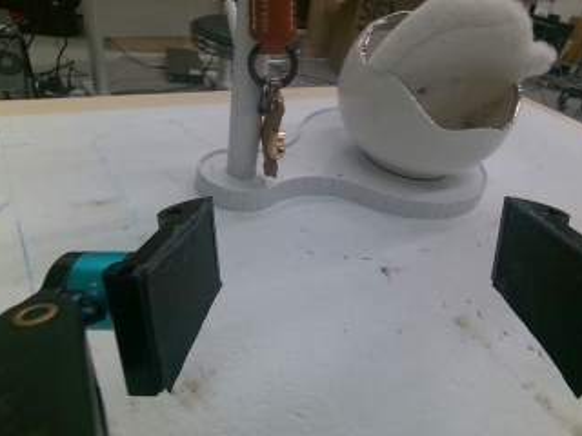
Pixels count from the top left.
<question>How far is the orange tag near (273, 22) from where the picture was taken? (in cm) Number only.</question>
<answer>20.0</answer>
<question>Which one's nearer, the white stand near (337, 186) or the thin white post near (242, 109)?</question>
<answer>thin white post</answer>
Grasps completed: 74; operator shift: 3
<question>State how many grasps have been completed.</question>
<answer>74 grasps</answer>
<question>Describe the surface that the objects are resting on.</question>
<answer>They rest on a white tabletop with scattered smudges, dark specks and faint blue lines.</answer>
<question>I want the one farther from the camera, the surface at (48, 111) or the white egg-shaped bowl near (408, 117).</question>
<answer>surface at (48, 111)</answer>
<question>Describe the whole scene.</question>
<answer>A white stand with a wavy-edged base sits on a stained white table, with an orange tag and a dark ring hanging by its post. A white egg-shaped bowl with a jagged rim holds something white and fluffy. Two dark gripper fingers reach in from the sides, and a cluttered room with a stool, cables and cardboard is visible behind.</answer>
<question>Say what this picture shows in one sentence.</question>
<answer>A gripper's dark fingers are open over a white table, facing a white stand with a hanging orange tag and a cracked-egg-shaped bowl holding a fluffy white item.</answer>
